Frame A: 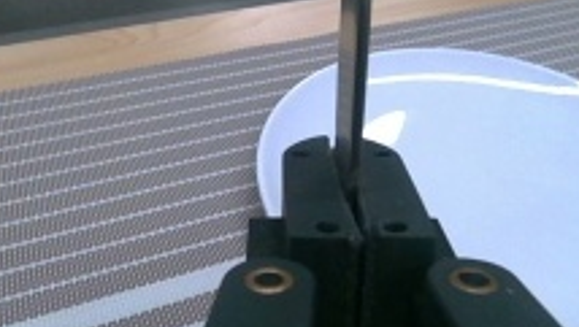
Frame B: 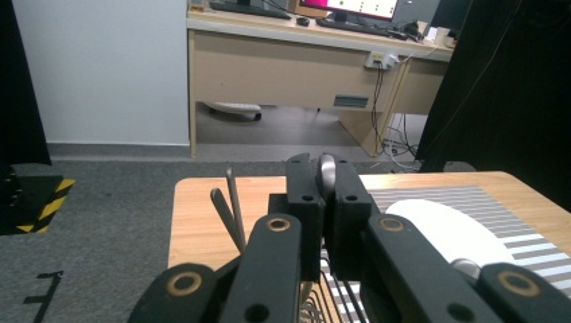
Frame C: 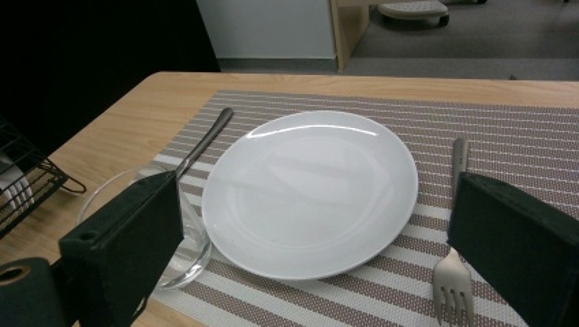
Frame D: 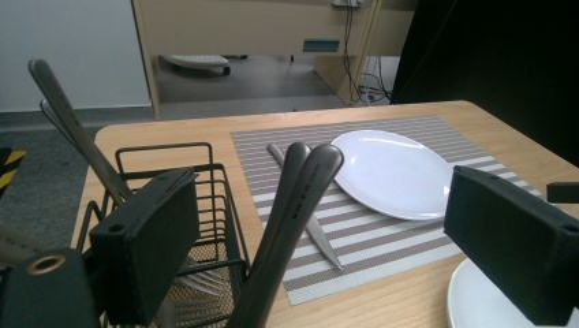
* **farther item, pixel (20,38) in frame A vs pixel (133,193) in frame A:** pixel (20,38) in frame A
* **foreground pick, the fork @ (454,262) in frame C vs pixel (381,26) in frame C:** fork @ (454,262) in frame C
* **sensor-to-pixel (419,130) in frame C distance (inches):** 12.5
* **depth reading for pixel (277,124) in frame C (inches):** 13.7
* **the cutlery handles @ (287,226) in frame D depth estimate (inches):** 5.5
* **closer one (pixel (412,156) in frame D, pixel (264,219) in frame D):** pixel (264,219) in frame D
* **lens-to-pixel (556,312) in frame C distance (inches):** 2.4
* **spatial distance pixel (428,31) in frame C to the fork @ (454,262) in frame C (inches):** 69.0
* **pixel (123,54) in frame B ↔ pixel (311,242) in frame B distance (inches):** 57.1
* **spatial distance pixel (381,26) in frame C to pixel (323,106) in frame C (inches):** 66.5
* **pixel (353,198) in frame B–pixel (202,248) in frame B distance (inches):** 14.0
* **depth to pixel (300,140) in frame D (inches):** 19.7
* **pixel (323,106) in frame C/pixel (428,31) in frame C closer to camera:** pixel (323,106) in frame C
